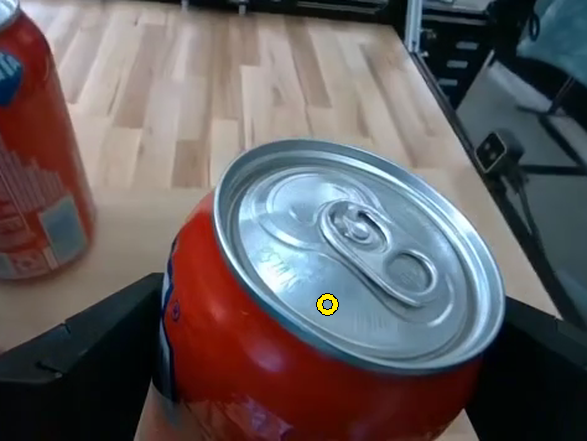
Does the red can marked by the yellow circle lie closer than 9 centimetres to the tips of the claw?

yes

